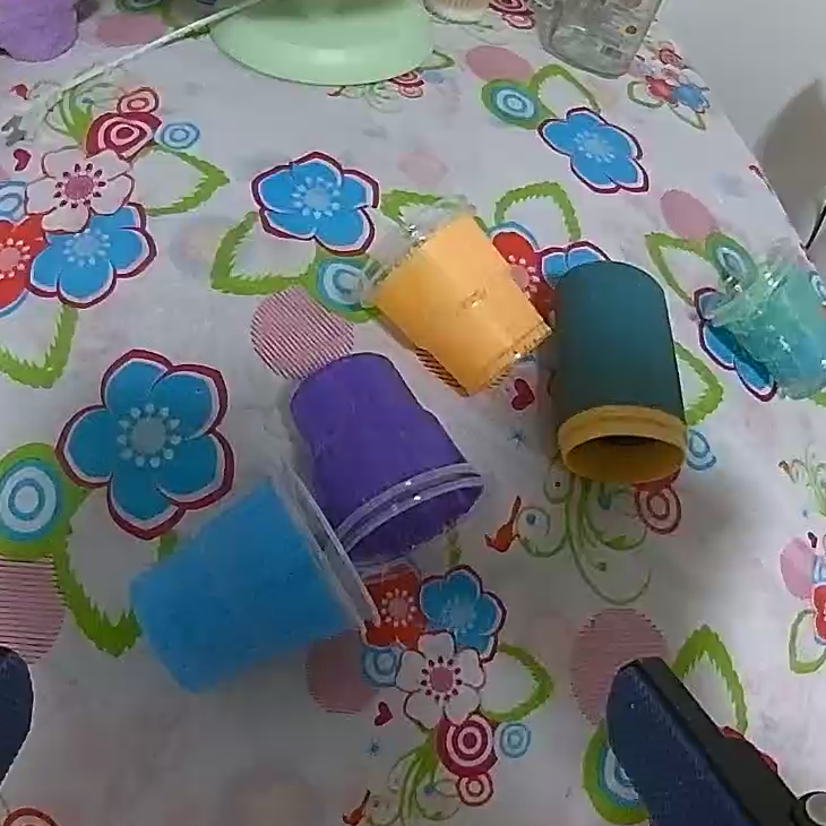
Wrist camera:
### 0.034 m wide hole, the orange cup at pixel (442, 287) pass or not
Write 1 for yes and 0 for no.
0

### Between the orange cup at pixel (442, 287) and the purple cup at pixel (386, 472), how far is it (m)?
0.102 m

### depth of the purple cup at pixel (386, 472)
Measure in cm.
26.3 cm

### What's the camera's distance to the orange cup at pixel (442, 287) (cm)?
31.2 cm

